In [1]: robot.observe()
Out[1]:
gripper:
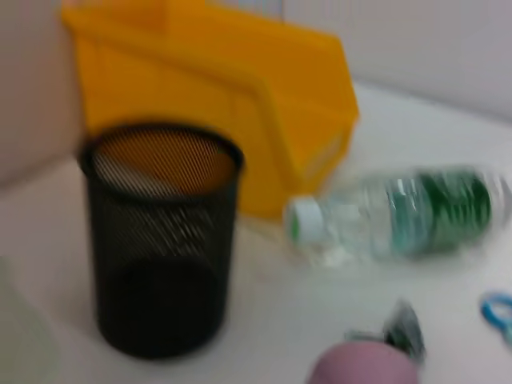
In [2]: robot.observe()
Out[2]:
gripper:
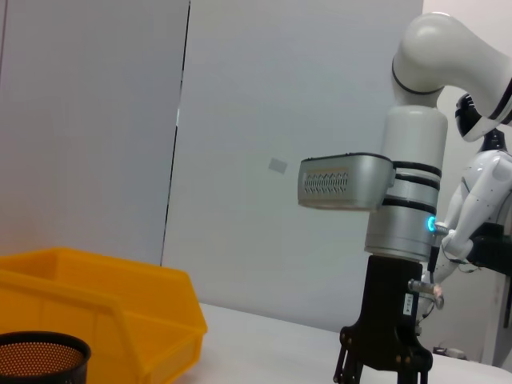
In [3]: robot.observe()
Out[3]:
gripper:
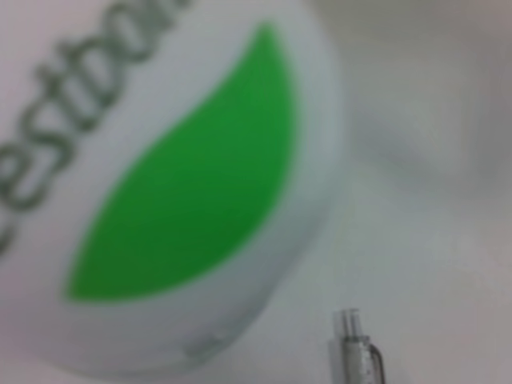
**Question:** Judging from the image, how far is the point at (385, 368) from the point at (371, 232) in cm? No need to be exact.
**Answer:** 6 centimetres

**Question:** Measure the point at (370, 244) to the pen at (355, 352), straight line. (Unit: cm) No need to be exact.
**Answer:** 5 centimetres

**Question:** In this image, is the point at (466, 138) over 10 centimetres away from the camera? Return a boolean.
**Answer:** true

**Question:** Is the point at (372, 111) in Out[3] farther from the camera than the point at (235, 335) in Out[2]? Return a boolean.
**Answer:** false

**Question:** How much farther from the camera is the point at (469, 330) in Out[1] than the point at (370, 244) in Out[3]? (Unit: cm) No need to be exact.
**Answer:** 9 centimetres

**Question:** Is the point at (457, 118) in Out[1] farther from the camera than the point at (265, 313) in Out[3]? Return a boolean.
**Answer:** true

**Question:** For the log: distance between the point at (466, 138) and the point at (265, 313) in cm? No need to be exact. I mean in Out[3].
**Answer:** 13 centimetres

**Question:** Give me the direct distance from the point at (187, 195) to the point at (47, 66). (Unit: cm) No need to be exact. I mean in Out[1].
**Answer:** 23 centimetres

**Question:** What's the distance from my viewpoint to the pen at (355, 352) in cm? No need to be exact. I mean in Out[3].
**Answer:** 21 centimetres

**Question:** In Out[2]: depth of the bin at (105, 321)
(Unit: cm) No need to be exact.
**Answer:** 45 centimetres

